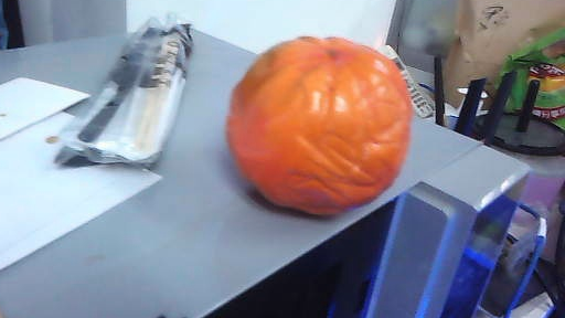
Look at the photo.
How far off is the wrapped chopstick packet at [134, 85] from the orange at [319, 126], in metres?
Close to 0.155 metres.
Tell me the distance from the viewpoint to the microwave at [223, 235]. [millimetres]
About 199 millimetres.
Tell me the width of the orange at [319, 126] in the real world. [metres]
0.072 metres or so.
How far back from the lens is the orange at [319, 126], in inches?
Depth: 7.1 inches.
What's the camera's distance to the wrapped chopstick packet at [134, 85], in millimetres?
The wrapped chopstick packet at [134, 85] sits about 306 millimetres away.
